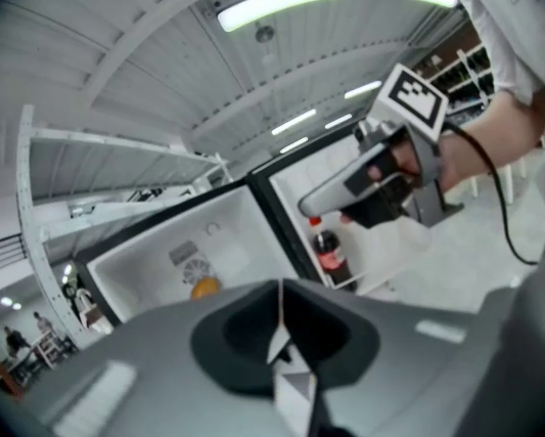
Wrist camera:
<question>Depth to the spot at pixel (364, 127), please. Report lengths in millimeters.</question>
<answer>Approx. 149 mm</answer>
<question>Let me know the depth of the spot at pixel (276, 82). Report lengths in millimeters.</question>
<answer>Approx. 2014 mm</answer>
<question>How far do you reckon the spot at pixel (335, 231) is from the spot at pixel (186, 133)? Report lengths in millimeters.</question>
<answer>Approx. 2840 mm</answer>
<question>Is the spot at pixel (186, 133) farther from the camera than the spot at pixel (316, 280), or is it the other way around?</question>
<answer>The spot at pixel (186, 133)</answer>
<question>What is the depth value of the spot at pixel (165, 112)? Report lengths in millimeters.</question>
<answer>Approx. 1599 mm</answer>
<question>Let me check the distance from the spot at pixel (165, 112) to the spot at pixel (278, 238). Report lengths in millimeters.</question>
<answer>Approx. 2445 mm</answer>
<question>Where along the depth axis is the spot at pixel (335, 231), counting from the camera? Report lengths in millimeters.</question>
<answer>Approx. 378 mm</answer>
